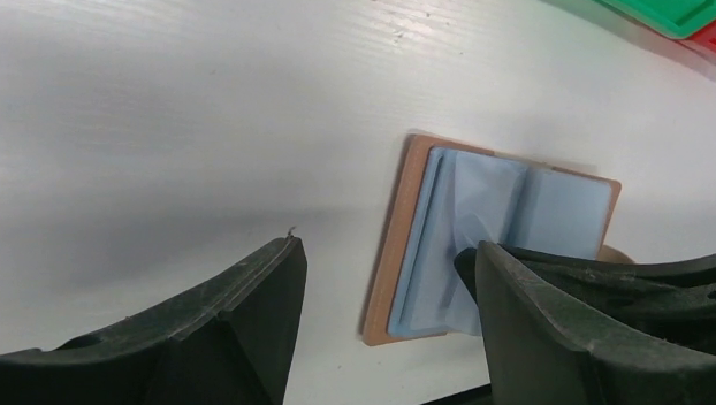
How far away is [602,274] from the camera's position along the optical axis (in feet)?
0.659

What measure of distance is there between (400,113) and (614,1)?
124 millimetres

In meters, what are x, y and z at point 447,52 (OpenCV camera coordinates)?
(0.041, -0.069, 0.225)

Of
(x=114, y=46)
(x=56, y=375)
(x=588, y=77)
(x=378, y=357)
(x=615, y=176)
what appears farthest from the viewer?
(x=615, y=176)

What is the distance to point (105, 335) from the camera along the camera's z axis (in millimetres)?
81

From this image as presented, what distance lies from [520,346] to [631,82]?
282 millimetres

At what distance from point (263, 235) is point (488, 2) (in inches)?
5.84

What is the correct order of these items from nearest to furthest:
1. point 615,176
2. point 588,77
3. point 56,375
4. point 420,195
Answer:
point 56,375
point 420,195
point 588,77
point 615,176

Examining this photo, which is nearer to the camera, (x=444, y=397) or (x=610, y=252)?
(x=444, y=397)

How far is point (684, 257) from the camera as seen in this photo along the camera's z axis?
1.352ft

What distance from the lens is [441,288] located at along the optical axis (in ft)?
0.813

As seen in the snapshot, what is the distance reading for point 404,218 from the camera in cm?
23.3

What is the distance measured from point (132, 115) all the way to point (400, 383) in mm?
189

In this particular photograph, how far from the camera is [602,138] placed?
0.304 metres

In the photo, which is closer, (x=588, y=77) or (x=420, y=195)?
(x=420, y=195)

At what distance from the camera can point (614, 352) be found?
0.064 m

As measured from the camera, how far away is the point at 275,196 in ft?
0.663

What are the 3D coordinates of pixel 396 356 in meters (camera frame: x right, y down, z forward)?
(0.021, 0.081, 0.264)

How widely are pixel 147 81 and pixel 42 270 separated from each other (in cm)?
6.9

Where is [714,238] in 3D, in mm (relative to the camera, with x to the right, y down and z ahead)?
(333, 34, 436)

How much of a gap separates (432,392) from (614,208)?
17.8 cm

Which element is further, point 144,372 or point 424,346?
point 424,346

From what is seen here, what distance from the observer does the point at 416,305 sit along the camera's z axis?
243 millimetres
